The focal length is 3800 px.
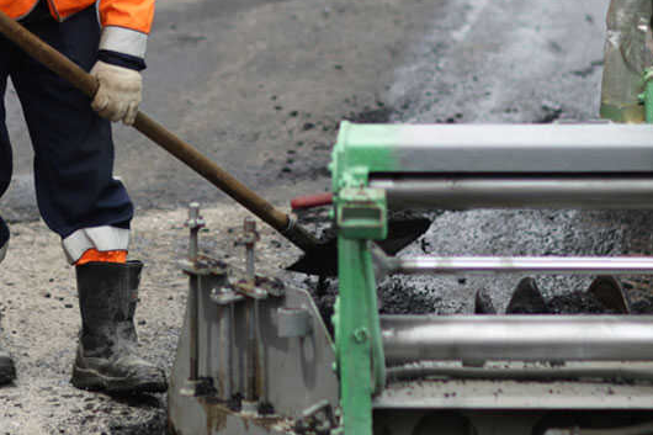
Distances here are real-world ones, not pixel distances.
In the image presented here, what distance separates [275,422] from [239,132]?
5.01 m

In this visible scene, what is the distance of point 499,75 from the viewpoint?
45.8 feet

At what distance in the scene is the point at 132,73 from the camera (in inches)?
360

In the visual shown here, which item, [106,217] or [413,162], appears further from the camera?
[106,217]

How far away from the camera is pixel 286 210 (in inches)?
442

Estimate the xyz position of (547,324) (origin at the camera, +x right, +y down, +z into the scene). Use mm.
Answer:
(425, 206, 7353)

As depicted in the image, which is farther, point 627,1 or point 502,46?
point 502,46

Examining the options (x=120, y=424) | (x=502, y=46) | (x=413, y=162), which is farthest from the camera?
(x=502, y=46)

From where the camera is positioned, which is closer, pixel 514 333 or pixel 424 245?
pixel 514 333

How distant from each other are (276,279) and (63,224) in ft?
4.98

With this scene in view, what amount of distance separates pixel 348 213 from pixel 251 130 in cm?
600

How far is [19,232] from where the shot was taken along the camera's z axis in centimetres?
1148

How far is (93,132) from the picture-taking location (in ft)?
30.9

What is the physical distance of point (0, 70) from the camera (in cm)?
935

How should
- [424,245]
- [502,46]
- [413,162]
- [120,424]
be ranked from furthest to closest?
[502,46], [424,245], [120,424], [413,162]

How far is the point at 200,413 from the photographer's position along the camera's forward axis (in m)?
8.29

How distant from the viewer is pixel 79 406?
920 centimetres

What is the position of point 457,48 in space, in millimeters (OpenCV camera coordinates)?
(500, -644, 14497)

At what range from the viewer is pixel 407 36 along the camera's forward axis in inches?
581

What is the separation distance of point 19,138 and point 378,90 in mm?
1418

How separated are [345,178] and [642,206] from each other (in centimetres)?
59

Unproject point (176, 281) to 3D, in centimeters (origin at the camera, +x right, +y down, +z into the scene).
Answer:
(-42, 18, 1070)

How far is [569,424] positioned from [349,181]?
73 cm
